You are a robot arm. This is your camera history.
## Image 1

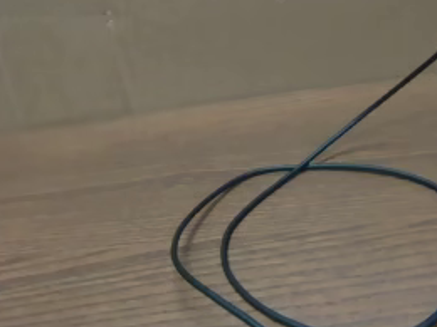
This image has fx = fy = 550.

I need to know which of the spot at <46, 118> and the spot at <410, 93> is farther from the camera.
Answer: spot at <46, 118>
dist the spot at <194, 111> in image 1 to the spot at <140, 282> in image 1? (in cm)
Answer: 28.1
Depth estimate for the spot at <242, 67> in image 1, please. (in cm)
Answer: 62.5
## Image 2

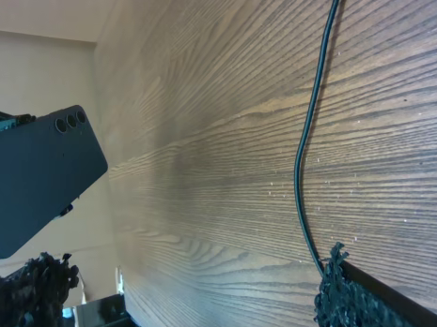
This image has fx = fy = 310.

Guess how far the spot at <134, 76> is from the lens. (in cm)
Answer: 65.1
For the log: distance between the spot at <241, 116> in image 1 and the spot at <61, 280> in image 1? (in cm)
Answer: 27.4
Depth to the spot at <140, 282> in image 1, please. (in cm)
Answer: 39.4
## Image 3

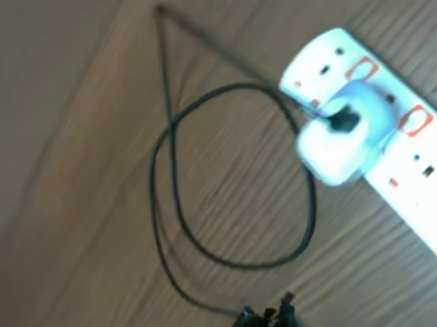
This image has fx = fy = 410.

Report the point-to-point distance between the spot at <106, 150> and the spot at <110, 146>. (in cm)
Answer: 1.0
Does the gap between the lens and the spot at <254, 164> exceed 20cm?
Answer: Yes.
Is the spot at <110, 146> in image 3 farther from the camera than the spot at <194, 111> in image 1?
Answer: No.
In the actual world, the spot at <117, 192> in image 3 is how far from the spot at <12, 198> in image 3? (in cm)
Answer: 25.0
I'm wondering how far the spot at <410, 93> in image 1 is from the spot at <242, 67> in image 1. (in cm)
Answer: 18.7
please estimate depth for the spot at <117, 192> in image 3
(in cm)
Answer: 52.7
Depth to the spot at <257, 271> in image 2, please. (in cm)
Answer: 35.9
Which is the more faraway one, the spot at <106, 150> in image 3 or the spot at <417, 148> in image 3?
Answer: spot at <106, 150> in image 3
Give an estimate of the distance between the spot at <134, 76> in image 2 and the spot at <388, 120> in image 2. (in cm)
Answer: 55.0
